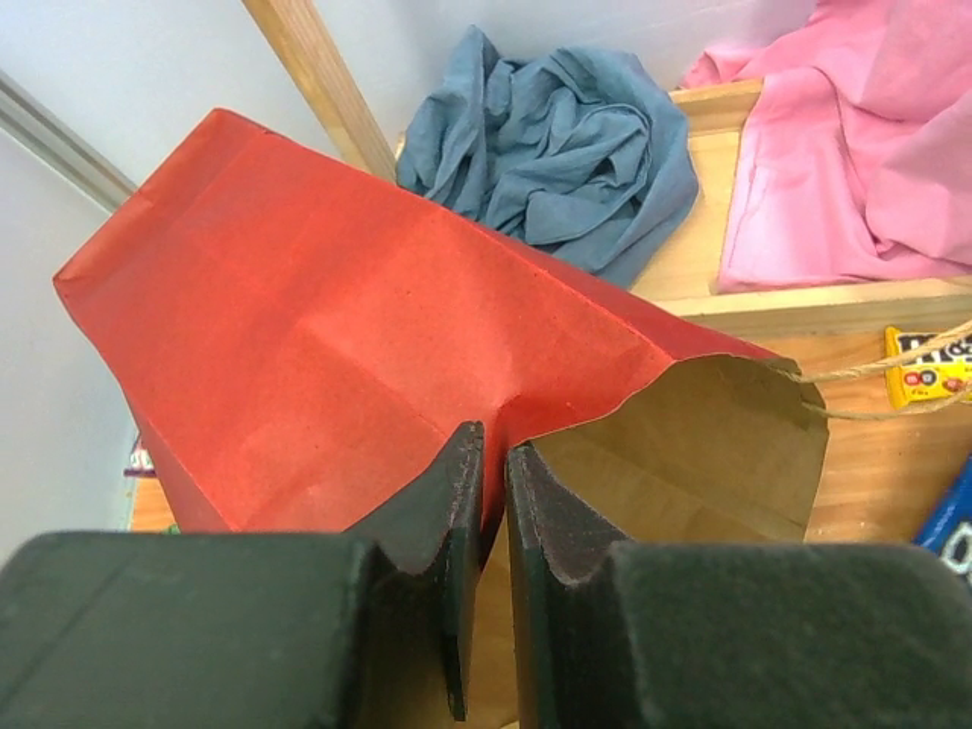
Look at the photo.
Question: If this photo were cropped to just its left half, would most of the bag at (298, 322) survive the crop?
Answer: yes

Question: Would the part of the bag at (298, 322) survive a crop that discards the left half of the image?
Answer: no

